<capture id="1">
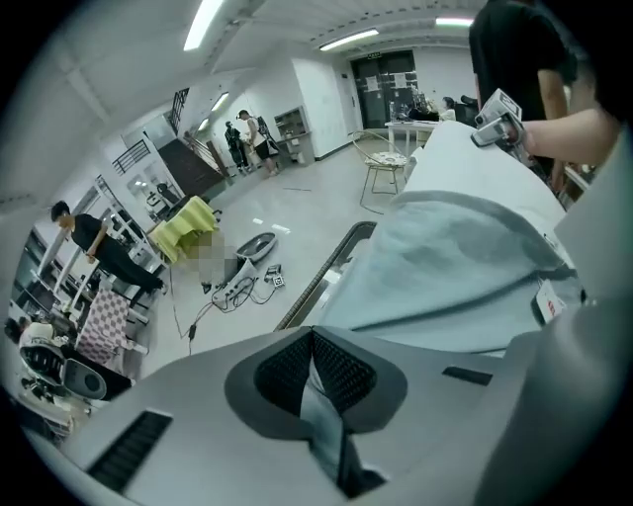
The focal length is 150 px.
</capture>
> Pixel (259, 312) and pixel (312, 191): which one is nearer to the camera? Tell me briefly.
Pixel (259, 312) is closer to the camera.
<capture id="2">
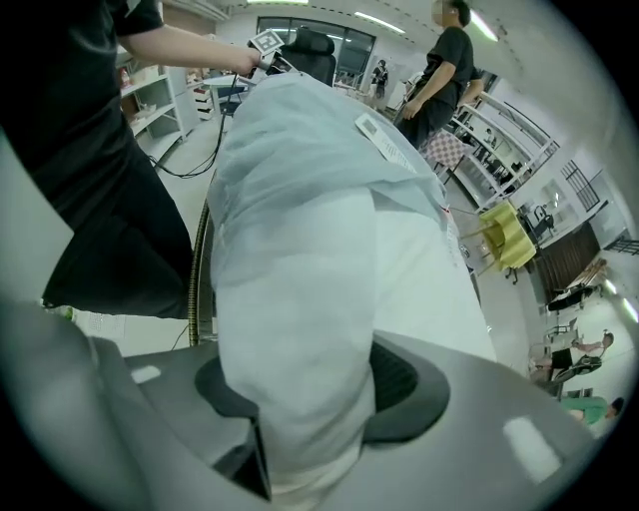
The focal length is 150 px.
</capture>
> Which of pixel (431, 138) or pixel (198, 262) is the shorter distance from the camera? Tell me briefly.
Pixel (198, 262) is closest.
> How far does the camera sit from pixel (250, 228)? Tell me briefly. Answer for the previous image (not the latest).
Roughly 190cm from the viewpoint.
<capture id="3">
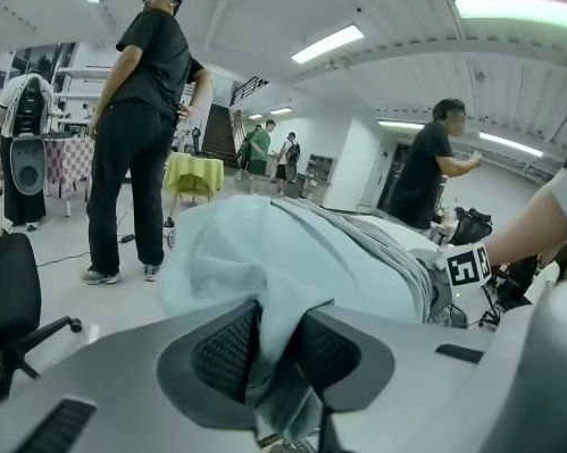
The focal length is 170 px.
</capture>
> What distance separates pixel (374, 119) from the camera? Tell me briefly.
That's 381cm.
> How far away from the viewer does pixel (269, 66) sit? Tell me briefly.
Approximately 282cm.
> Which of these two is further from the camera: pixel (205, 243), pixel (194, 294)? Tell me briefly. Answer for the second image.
Pixel (205, 243), I'd say.
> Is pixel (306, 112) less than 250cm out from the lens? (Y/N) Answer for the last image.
N.
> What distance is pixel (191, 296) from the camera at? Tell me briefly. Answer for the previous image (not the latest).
I'd estimate 21cm.
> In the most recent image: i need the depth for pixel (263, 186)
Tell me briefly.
I'd say 424cm.
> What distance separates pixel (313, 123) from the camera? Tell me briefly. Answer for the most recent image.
443cm, roughly.
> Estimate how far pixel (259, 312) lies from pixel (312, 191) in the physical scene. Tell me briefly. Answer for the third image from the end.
About 185cm apart.
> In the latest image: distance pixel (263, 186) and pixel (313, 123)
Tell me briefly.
Somewhere around 242cm.
